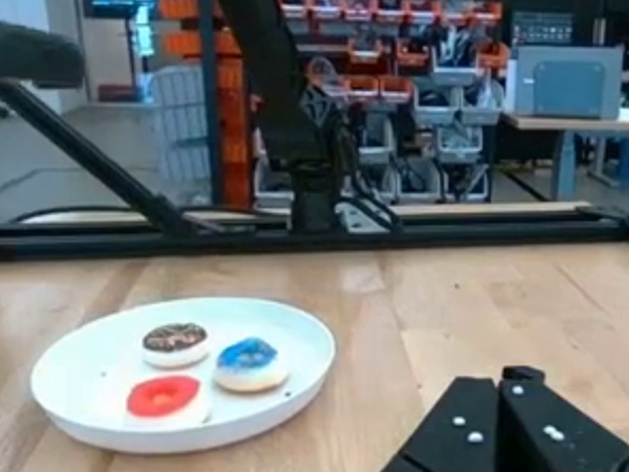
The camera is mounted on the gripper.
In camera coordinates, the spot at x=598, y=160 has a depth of 131.7in.
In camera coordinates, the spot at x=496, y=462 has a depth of 2.8in.
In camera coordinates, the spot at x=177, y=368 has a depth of 19.5in.
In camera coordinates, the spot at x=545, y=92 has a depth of 86.5in.
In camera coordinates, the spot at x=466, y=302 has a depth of 23.4in.
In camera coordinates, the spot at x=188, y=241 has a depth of 29.8in.
